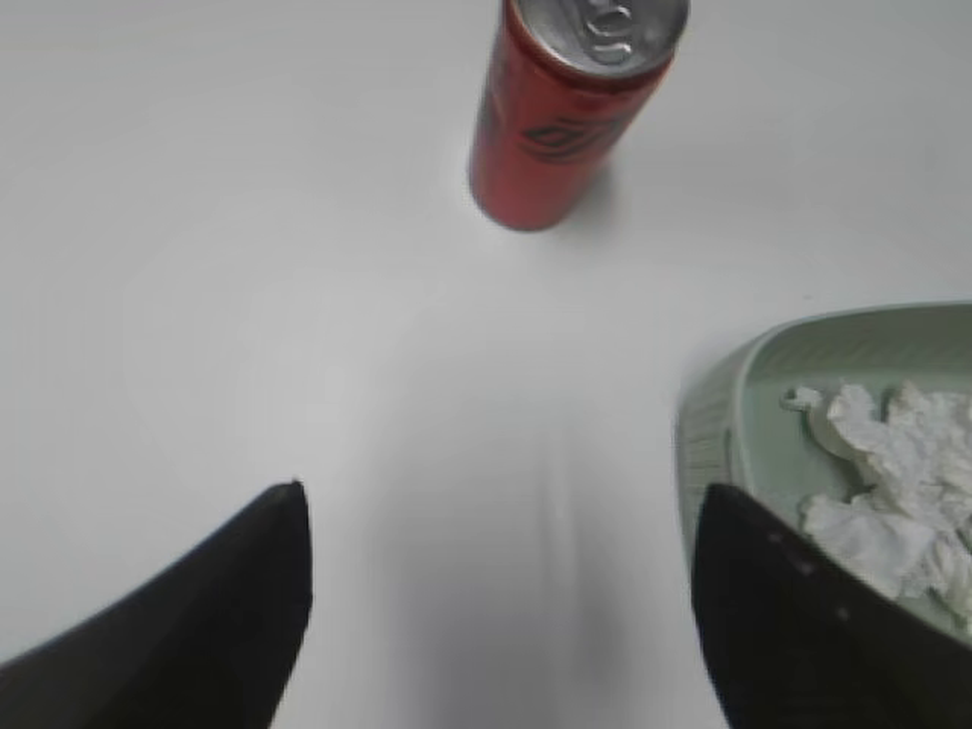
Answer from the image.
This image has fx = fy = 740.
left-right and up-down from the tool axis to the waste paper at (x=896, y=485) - Right: 19.1 centimeters and down: 11.8 centimeters.
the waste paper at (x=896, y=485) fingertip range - 30.9 centimeters.
